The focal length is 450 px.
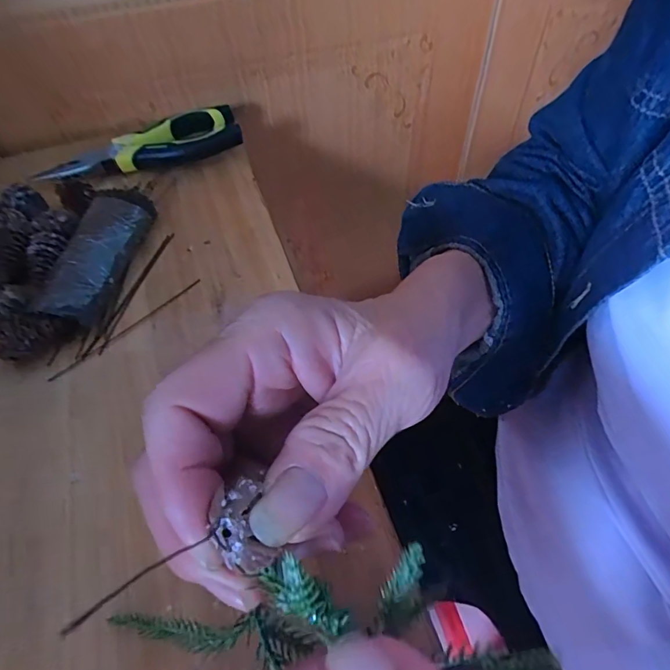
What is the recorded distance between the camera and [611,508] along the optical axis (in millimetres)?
239

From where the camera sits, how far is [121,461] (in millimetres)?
224

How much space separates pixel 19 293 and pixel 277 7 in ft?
0.941

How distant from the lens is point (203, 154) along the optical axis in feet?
1.156

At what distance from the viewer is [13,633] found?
0.183 metres

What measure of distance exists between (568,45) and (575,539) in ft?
1.512

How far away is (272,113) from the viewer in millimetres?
419

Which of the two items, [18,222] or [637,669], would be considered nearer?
[637,669]

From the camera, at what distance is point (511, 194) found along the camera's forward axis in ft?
0.861

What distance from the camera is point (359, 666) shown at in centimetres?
10.0

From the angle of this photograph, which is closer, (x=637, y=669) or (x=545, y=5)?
(x=637, y=669)

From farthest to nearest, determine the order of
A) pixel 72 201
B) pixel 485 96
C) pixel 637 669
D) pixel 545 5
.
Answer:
pixel 485 96 > pixel 545 5 > pixel 72 201 > pixel 637 669

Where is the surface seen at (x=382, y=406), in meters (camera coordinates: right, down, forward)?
(0.014, 0.021, 0.130)

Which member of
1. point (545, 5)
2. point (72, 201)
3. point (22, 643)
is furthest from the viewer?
point (545, 5)

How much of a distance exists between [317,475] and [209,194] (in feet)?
0.898

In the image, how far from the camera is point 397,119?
1.519ft

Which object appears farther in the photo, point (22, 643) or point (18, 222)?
point (18, 222)

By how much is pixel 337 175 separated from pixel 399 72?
0.115 m

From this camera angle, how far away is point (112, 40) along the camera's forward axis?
13.47 inches

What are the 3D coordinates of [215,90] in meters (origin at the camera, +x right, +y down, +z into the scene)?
(-0.104, -0.214, 0.393)

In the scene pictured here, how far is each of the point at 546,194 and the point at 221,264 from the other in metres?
0.201

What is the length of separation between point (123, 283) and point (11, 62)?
212 millimetres

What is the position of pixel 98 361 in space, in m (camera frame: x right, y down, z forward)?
(-0.134, 0.015, 0.256)
